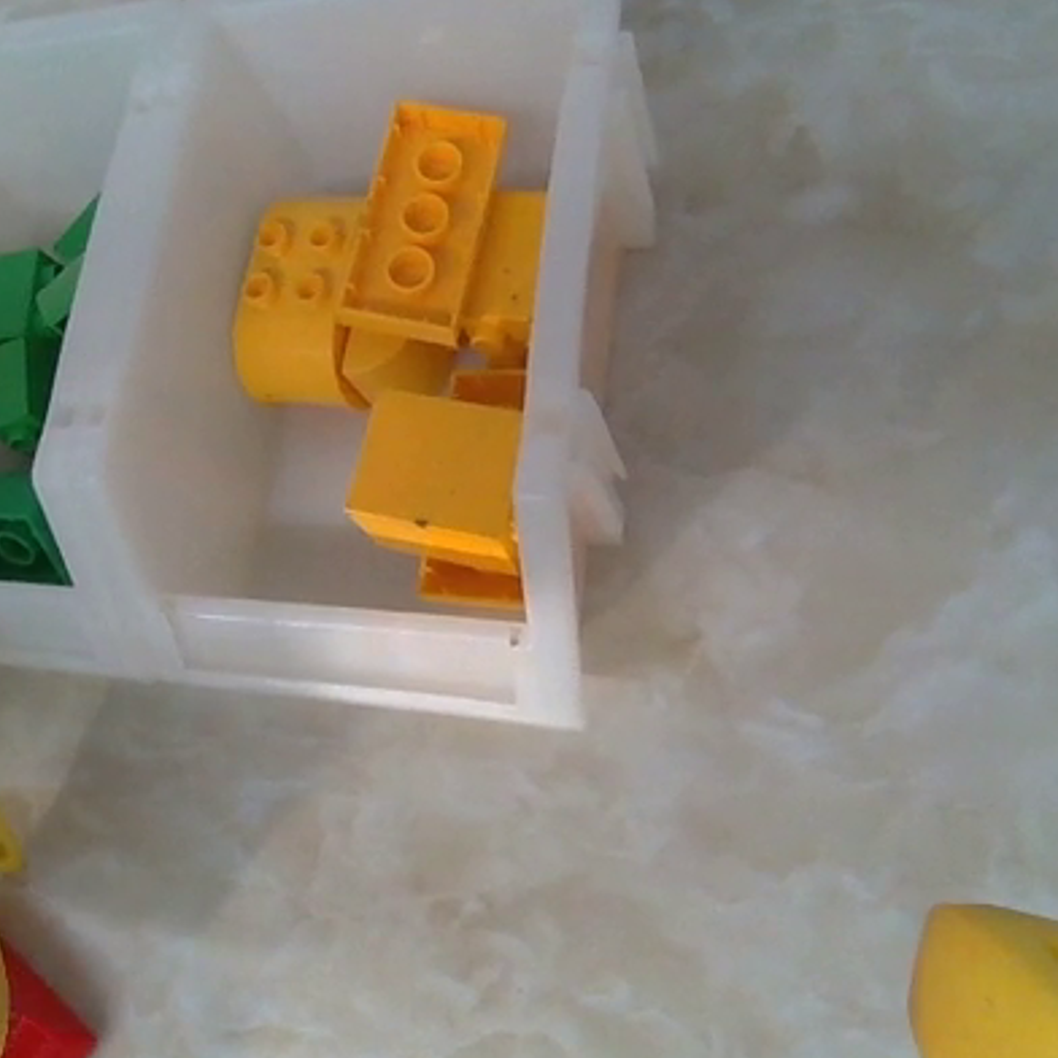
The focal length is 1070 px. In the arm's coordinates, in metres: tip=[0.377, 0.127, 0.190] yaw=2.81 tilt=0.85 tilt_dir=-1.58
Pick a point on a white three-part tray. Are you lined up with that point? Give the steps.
White three-part tray: pixel (373, 643)
Where the gripper would land if it went straight down: (708, 941)
Gap right in the image: about -0.068 m
Gap up in the image: about 0.069 m
Image right, in the arm's axes = (cos(yaw), sin(yaw)) = (cos(2.81), sin(2.81)) = (-0.946, 0.326)
Image up, in the arm's axes = (-sin(yaw), cos(yaw)) = (-0.326, -0.946)
Move = gap right * image right + gap up * image up = -0.068 * (-0.946, 0.326) + 0.069 * (-0.326, -0.946) = (0.042, -0.087) m
New position = tip + move = (0.377, 0.127) + (0.042, -0.087) = (0.419, 0.040) m
Distance to move = sqrt(0.042^2 + (-0.087)^2) = 0.097 m
Lined up (within 0.02 m)? 0.097 >= 0.02, so no
